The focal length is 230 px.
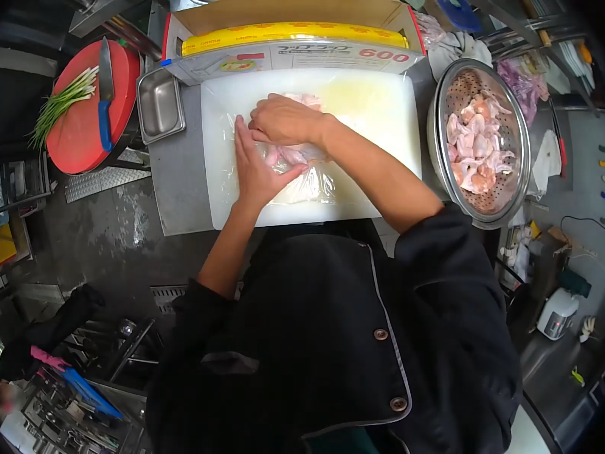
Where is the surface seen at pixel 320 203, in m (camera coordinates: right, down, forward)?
(0.038, -0.050, 0.491)

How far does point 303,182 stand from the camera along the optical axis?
1.607ft

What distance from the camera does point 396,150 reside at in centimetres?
49.1

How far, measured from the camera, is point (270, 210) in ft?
1.61

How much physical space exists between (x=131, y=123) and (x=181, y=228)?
310 mm

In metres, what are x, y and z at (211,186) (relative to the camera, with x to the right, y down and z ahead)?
(-0.197, -0.088, 0.476)

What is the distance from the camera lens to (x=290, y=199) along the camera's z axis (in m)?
0.49

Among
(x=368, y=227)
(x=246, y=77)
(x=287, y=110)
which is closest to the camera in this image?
(x=287, y=110)

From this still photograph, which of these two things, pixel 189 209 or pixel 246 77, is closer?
pixel 246 77

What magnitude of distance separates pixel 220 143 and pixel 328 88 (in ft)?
0.86

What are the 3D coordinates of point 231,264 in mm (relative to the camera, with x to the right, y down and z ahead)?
(-124, 66, 393)

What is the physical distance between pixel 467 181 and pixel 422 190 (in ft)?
1.32

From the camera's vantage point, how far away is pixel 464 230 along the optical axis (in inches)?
8.44

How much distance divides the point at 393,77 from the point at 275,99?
12.07 inches

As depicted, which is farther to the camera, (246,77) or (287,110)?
(246,77)

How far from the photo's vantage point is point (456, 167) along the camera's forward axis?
0.47 meters

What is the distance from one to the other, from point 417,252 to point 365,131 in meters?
0.33

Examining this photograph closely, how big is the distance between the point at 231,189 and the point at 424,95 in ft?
1.80

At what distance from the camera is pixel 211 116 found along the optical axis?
0.43m

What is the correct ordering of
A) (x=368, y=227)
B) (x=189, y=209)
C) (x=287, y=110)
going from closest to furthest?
(x=287, y=110) < (x=189, y=209) < (x=368, y=227)

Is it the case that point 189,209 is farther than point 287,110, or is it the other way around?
point 189,209

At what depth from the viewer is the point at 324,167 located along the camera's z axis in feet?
1.57

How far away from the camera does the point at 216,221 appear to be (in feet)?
1.63
